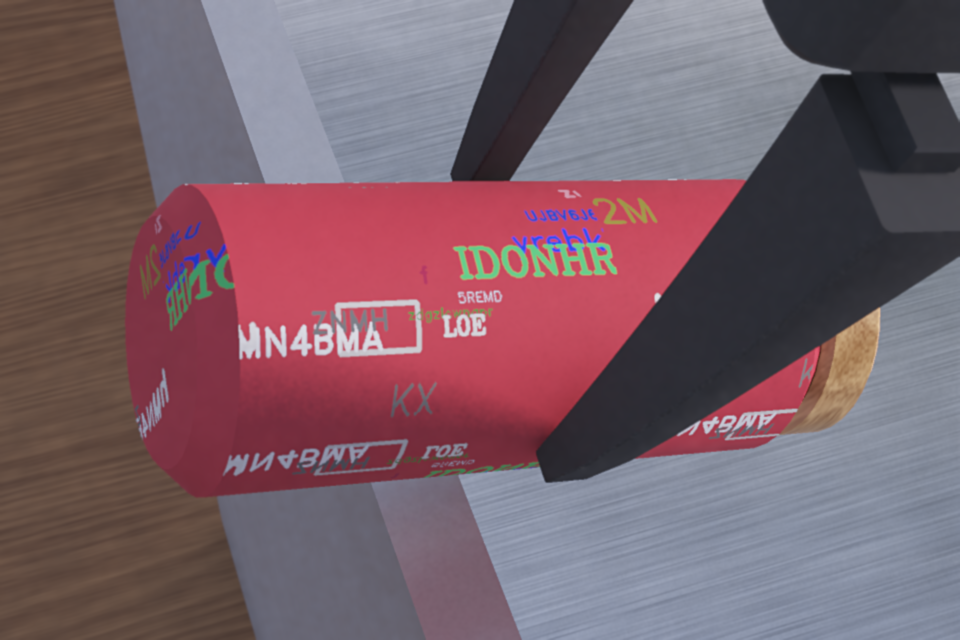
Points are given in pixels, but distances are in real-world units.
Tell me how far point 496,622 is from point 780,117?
33.5cm

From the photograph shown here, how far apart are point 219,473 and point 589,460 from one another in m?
0.069

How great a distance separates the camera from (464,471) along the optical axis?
362 mm

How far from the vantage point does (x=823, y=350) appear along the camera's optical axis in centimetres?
38.2

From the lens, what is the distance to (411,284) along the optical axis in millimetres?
335

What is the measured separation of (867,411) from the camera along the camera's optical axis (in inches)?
23.50

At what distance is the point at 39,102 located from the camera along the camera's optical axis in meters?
1.726

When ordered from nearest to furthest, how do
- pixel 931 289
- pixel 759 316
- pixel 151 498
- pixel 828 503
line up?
1. pixel 759 316
2. pixel 828 503
3. pixel 931 289
4. pixel 151 498

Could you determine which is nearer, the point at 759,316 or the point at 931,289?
the point at 759,316

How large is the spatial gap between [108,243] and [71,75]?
222 mm

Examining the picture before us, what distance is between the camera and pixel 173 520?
144.3 centimetres

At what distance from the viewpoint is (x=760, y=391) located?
1.226ft

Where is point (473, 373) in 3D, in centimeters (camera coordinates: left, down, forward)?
(0.1, 1.0, 34.1)

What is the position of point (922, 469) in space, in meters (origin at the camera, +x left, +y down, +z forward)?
(-0.144, 0.049, 0.583)

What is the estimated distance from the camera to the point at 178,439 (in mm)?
335

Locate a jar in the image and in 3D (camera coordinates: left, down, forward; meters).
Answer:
(419, 327), at (0.011, 0.001, 0.334)

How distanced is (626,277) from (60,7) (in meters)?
1.550

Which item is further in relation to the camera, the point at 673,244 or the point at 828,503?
the point at 828,503
